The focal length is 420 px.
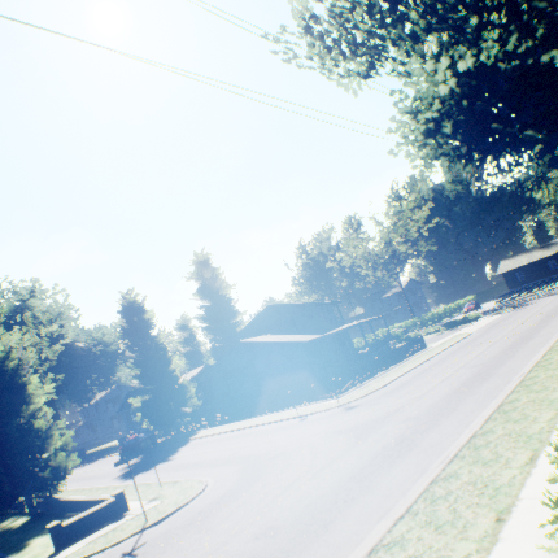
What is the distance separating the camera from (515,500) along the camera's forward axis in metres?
7.08

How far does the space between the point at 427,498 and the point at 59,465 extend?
21.8 m

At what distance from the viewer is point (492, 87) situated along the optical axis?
1555 centimetres

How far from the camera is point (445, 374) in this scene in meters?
22.0

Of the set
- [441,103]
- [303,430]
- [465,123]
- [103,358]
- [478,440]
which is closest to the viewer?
[478,440]

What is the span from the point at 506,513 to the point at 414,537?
61.1 inches

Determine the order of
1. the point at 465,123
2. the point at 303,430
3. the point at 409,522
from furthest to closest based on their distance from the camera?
the point at 303,430
the point at 465,123
the point at 409,522

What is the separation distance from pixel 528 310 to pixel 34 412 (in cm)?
4131

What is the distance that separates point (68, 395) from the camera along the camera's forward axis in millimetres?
70179

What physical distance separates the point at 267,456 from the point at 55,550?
341 inches

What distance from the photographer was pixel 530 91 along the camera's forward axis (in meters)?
14.9

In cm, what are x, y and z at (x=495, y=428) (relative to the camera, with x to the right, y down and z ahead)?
(569, 403, 1099)

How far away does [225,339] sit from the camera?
6726 cm

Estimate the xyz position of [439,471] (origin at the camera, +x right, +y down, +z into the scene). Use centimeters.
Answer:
(367, 448, 936)

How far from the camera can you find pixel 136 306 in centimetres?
4147

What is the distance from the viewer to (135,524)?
1322cm

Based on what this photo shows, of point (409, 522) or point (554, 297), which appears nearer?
point (409, 522)

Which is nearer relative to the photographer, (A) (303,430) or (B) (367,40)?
(B) (367,40)

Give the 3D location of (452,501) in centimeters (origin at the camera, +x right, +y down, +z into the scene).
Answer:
(330, 430, 774)

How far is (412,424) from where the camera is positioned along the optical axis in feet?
47.5

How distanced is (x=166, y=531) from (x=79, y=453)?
56.8 m

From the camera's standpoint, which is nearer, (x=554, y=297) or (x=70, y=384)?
(x=554, y=297)

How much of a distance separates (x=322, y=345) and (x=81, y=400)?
47.1 meters
